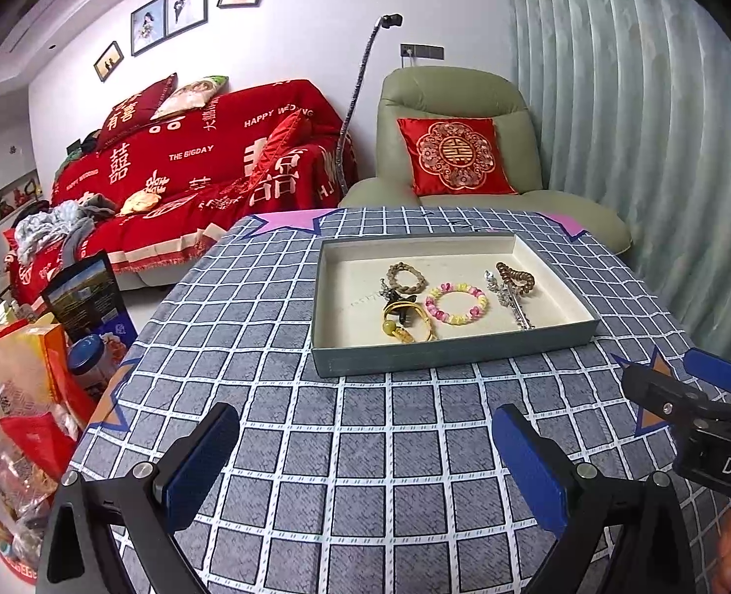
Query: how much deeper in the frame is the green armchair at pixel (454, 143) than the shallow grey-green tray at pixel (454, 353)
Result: I'd say 802 millimetres.
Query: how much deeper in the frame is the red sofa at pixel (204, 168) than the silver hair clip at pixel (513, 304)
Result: I'd say 1106 millimetres.
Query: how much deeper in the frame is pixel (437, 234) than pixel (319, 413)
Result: I'd say 187 millimetres.
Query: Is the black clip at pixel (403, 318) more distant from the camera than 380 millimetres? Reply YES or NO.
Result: NO.
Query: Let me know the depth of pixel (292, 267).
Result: 420 millimetres, roughly.
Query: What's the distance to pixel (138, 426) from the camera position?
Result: 204 millimetres, roughly.
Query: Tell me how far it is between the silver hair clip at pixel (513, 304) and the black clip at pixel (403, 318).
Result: 134 millimetres or so.
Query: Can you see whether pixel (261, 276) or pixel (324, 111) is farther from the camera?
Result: It would be pixel (324, 111).
